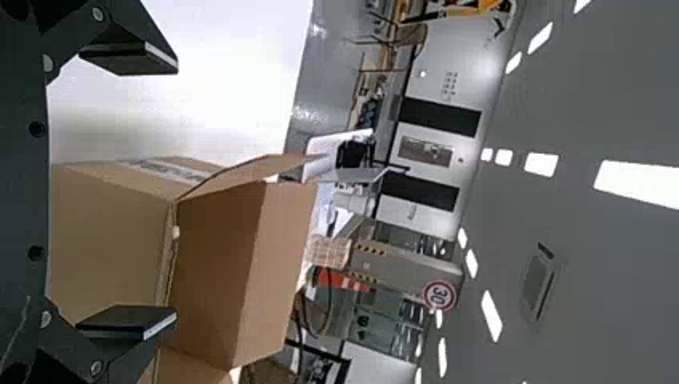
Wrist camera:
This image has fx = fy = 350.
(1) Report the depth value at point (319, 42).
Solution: 300 cm.
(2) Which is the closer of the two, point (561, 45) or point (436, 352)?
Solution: Point (561, 45).
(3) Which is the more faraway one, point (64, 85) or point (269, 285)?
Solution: Point (269, 285).
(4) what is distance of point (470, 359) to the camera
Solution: 583 cm.
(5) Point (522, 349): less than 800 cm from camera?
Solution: Yes.
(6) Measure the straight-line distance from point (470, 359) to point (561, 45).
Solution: 535 cm.
